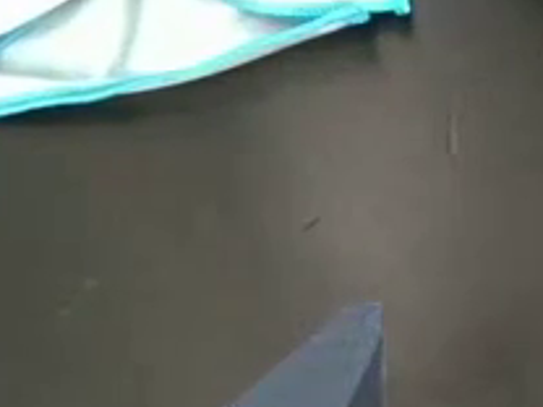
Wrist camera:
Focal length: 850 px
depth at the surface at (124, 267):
32.3 cm
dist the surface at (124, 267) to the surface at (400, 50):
12.8 cm
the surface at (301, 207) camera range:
31.0 cm
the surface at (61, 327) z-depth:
32.5 cm
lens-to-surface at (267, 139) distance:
31.7 cm
